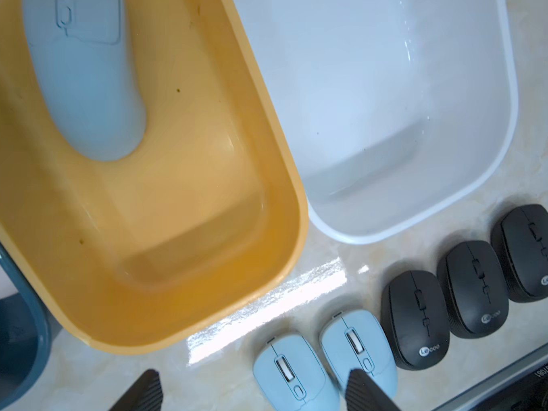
Q1. What left-right shift would put the TCP in line with the light blue oval plastic mouse near [75, 29] in millimetres?
A1. left: 103 mm

Q2. Would you say the dark blue bin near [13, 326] is left or right of the gripper?
A2. left

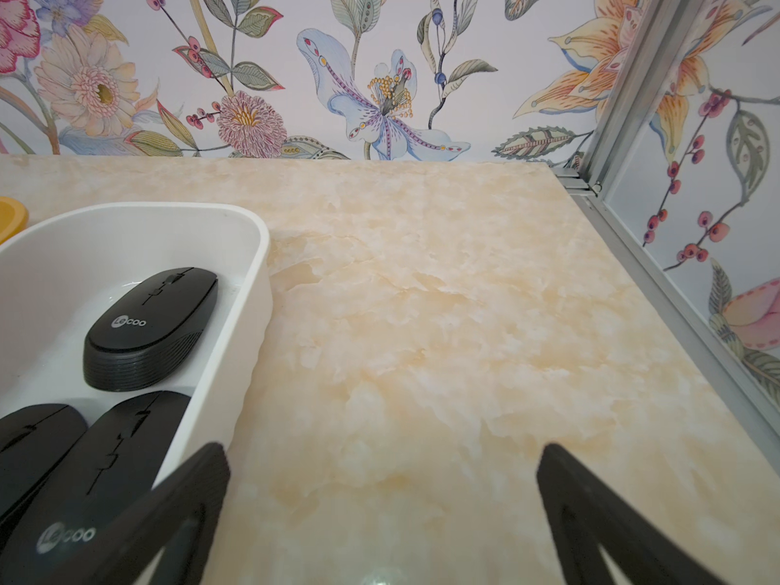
Q3. What left-right shift would put the TCP in line with the white rectangular plastic bin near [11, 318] in millimetres?
A3. left: 236 mm

Q4. Would you say the black mouse near [141, 338] is left or right of the gripper?
A4. left

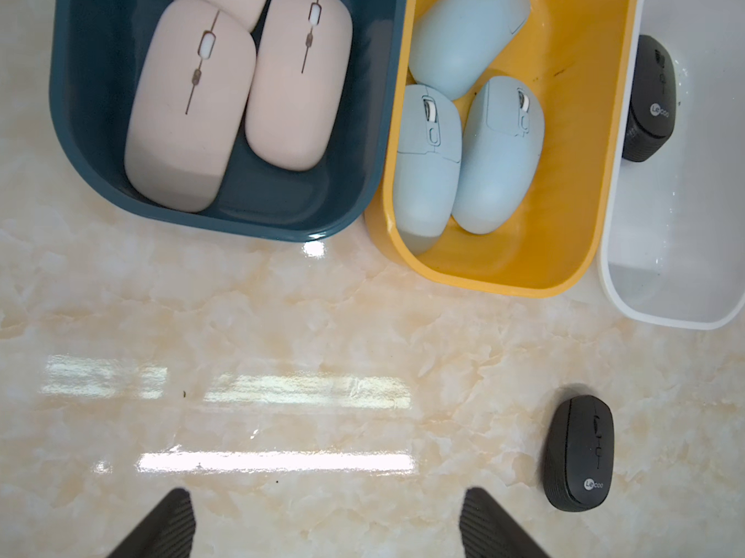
Q5. What left-right shift would put the TCP in line with the blue bin near [277, 205] in millimetres?
A5. left: 37 mm

Q6. Would you say the white bin near [674, 266] is left or right of the gripper?
A6. right

